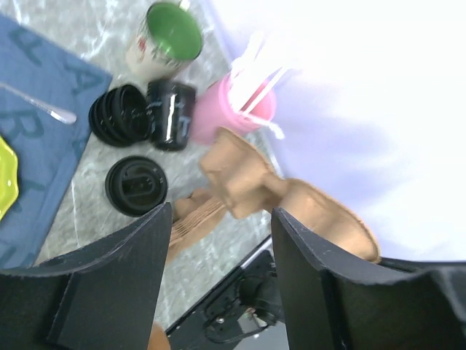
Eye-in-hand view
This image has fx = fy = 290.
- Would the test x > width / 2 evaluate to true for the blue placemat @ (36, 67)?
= no
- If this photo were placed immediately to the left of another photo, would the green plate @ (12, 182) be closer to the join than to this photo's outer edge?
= no
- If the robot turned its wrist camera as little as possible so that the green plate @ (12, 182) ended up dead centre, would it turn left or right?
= left
